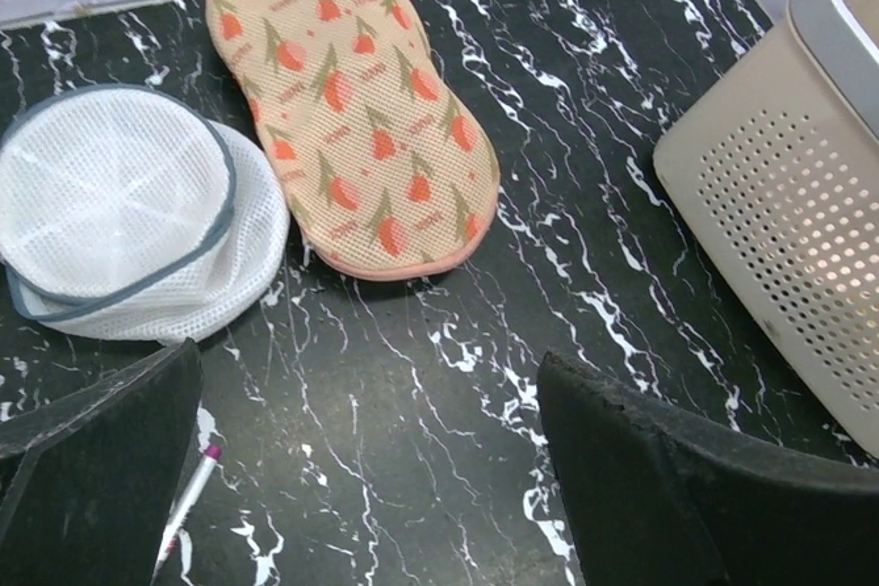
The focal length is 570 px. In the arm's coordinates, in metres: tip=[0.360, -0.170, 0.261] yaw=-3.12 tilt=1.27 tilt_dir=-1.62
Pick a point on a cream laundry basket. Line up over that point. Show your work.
Cream laundry basket: at (799, 157)
Spot straight below the gripper: (292, 458)
Offset right in the picture ≈ 0.328 m
Offset up in the picture ≈ 0.197 m
Picture right, in the arm's axes = (cos(yaw), sin(yaw)) = (cos(-3.12), sin(-3.12)) = (-1.000, -0.022)
Picture up, in the arm's axes = (-sin(yaw), cos(yaw)) = (0.022, -1.000)
Move = offset right · picture right + offset up · picture up = 0.328 · (-1.000, -0.022) + 0.197 · (0.022, -1.000) = (-0.324, -0.204) m
Target = tip + move = (0.360, -0.170) + (-0.324, -0.204) = (0.036, -0.374) m
Length of the move = √((-0.324)² + (-0.204)²) = 0.383 m
Lined up before the move (within 0.02 m)? 0.383 ≥ 0.02, so no
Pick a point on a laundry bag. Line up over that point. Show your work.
Laundry bag: at (141, 220)
Spot straight below the gripper: (292, 458)
Offset right in the picture ≈ -0.113 m
Offset up in the picture ≈ 0.148 m
Picture right, in the arm's axes = (cos(yaw), sin(yaw)) = (cos(-3.12), sin(-3.12)) = (-1.000, -0.022)
Picture up, in the arm's axes = (-sin(yaw), cos(yaw)) = (0.022, -1.000)
Move = offset right · picture right + offset up · picture up = -0.113 · (-1.000, -0.022) + 0.148 · (0.022, -1.000) = (0.116, -0.146) m
Target = tip + move = (0.360, -0.170) + (0.116, -0.146) = (0.476, -0.316) m
Length of the move = √(0.116² + (-0.146)²) = 0.186 m
Lined up before the move (within 0.02 m)? 0.186 ≥ 0.02, so no
